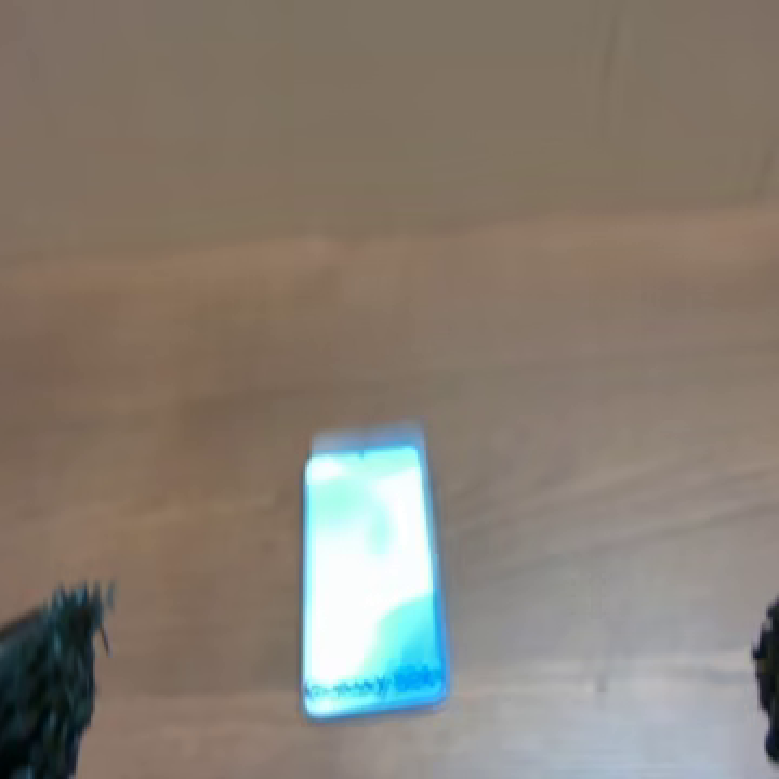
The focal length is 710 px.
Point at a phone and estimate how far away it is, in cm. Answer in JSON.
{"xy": [377, 669], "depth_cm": 36.1}
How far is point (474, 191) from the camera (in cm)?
58.5
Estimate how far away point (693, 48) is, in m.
0.51
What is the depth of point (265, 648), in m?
0.38
